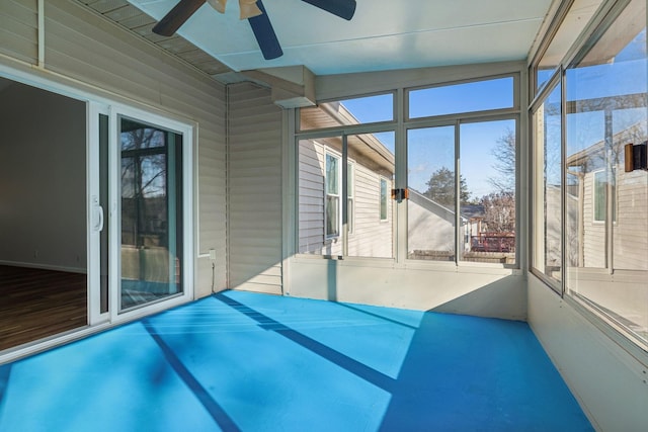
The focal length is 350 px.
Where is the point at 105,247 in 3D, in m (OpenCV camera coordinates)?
(-2.08, 0.30, 3.36)

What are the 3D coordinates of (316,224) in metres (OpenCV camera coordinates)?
(-0.10, 0.11, 4.70)

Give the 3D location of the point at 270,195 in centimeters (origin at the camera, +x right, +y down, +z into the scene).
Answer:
(-71, -27, 474)

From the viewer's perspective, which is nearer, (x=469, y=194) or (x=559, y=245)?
(x=559, y=245)

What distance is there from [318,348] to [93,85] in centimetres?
307

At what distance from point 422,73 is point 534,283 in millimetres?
2487

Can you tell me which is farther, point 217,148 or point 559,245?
point 217,148

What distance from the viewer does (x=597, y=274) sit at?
6.93ft

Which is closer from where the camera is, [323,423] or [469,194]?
[323,423]

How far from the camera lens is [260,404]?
6.92 feet

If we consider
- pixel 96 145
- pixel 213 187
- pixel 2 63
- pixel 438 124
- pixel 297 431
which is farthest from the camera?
pixel 213 187

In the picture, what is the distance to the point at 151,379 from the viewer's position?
2402 mm

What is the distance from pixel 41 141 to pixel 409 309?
287 inches

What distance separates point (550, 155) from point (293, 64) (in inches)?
111

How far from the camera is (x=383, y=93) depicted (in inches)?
165

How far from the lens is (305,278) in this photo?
4598 mm

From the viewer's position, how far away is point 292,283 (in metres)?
4.66

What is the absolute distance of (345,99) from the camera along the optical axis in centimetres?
436

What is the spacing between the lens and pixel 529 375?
8.11 ft

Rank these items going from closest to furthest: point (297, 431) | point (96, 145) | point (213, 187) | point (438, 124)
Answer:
point (297, 431), point (96, 145), point (438, 124), point (213, 187)

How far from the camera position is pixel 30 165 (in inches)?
267

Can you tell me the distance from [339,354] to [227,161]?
3228 mm

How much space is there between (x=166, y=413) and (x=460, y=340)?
237cm
